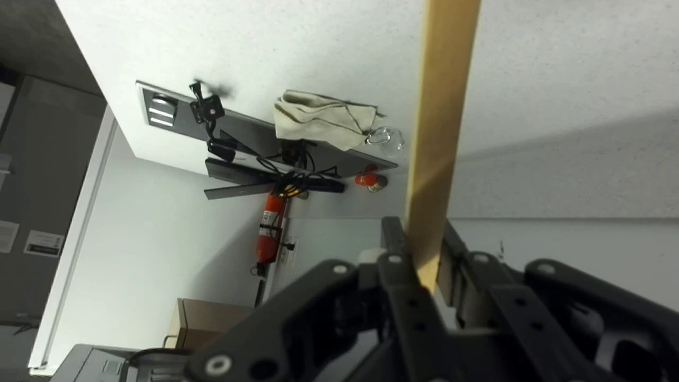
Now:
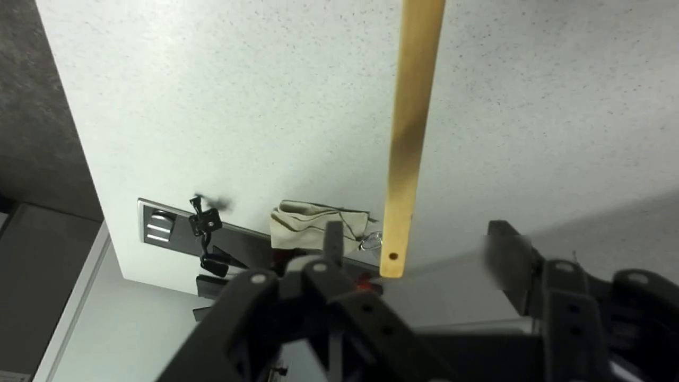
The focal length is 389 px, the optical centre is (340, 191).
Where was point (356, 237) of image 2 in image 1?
[363, 131]
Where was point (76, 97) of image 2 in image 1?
out of view
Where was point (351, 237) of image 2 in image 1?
[358, 131]
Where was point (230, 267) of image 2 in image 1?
[237, 152]
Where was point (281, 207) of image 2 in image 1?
[285, 97]
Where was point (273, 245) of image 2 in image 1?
[278, 135]
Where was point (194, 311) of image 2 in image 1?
[205, 191]
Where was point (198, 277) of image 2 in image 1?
[207, 160]
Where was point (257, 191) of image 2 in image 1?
[259, 79]
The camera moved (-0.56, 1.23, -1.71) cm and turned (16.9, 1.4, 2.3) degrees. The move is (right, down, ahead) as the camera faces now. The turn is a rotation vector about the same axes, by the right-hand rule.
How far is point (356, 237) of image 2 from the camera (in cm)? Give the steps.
Match in image 1: (363, 131)
Lens distortion: small
Without the rotation = (363, 131) rotated by (-16.9, -1.4, -2.3) degrees = (353, 246)
Parallax in y = 246 - 237 = 9 px, too small to triangulate
Estimated depth ≈ 63.6 cm
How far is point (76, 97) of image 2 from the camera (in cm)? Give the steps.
Match in image 1: out of view, so can't triangulate
Estimated depth ≈ 40.4 cm
